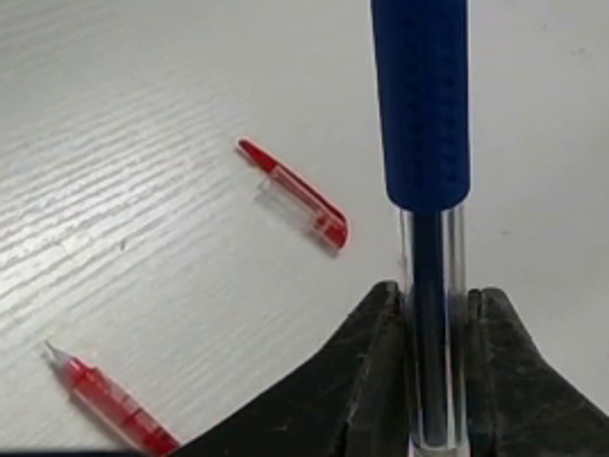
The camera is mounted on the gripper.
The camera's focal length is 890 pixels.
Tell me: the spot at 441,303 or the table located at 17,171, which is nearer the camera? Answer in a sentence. Looking at the spot at 441,303 and the table located at 17,171, the camera sits closer to the spot at 441,303.
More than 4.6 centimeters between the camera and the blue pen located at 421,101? yes
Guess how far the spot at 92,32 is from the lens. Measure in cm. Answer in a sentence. Seen from the camera, the spot at 92,32 lies at a depth of 32.1 centimeters.
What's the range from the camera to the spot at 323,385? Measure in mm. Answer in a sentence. The spot at 323,385 appears at a camera distance of 101 millimeters.
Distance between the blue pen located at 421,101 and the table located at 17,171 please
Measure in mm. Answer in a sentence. The distance of the blue pen located at 421,101 from the table located at 17,171 is about 216 millimeters.
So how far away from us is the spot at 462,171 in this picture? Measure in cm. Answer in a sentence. The camera is separated from the spot at 462,171 by 10.7 centimeters.
